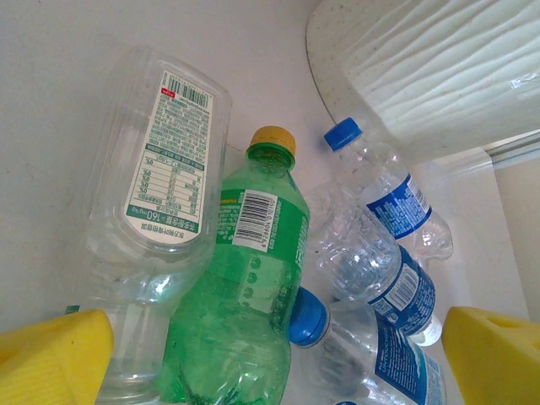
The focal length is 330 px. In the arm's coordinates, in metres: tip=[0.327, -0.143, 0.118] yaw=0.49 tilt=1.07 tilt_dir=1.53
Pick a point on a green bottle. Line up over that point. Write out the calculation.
Green bottle: pixel (228, 352)
Spot straight below the gripper: (172, 332)
Offset right in the picture ≈ 0.019 m
Offset up in the picture ≈ -0.008 m
Picture right, in the arm's axes = (cos(yaw), sin(yaw)) = (cos(0.49), sin(0.49)) = (0.882, 0.471)
Picture up, in the arm's axes = (-sin(yaw), cos(yaw)) = (-0.471, 0.882)
Move = offset right · picture right + offset up · picture up = 0.019 · (0.882, 0.471) + (-0.008) · (-0.471, 0.882) = (0.021, 0.002) m
Target = tip + move = (0.327, -0.143) + (0.021, 0.002) = (0.348, -0.141) m
Length of the move = √(0.021² + 0.002²) = 0.021 m
Lined up before the move (within 0.02 m)? 0.021 ≥ 0.02, so no
